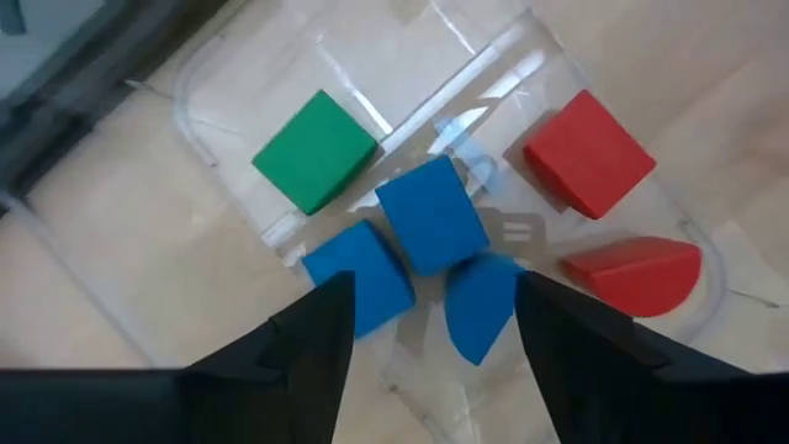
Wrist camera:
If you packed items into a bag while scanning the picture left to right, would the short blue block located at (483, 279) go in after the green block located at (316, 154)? yes
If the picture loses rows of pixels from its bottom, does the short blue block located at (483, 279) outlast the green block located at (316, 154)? no
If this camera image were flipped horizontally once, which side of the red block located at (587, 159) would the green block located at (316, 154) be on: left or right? right
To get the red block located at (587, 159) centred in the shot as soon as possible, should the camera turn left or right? right
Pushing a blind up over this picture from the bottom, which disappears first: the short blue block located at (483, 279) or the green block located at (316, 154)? the short blue block
